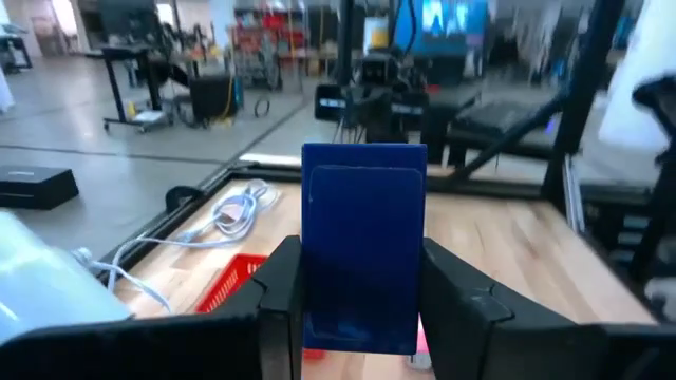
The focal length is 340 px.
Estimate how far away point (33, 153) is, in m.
3.273
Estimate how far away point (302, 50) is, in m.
5.073
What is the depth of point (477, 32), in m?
1.316
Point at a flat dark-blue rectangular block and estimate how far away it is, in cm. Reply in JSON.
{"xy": [363, 248], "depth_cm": 9.5}
